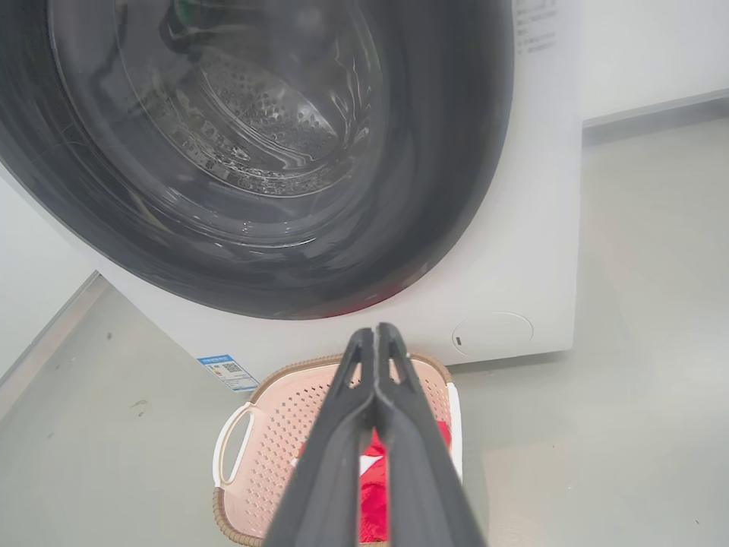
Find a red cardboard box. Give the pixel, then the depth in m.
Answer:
not in this picture
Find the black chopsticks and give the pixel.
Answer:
not in the image
